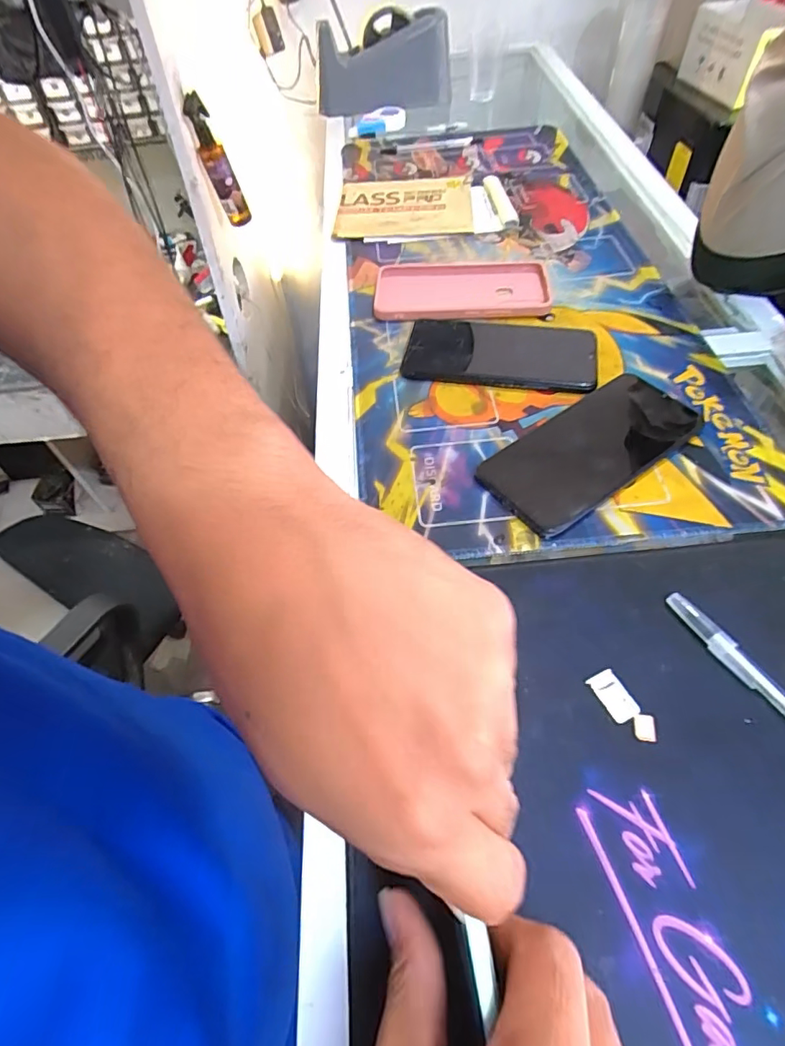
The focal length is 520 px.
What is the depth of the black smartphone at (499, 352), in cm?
44.6
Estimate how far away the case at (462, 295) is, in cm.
50.8
